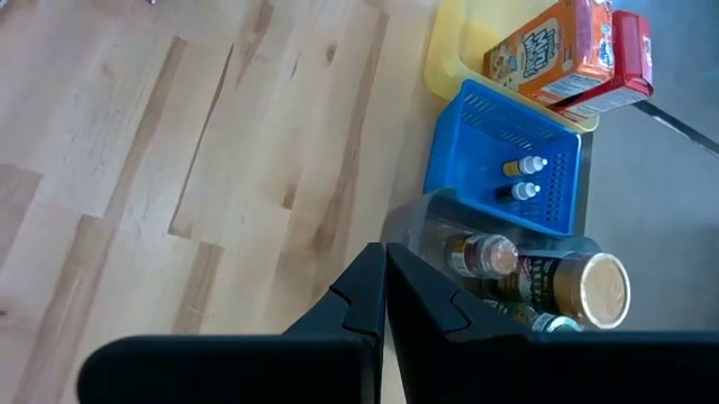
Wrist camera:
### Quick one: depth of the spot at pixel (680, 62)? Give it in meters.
2.12

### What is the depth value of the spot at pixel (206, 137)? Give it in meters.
0.30

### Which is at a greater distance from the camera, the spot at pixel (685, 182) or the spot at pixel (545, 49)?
spot at pixel (685, 182)

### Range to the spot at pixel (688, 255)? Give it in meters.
1.94

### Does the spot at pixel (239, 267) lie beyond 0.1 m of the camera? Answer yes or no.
Yes.

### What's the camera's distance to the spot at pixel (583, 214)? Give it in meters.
1.68

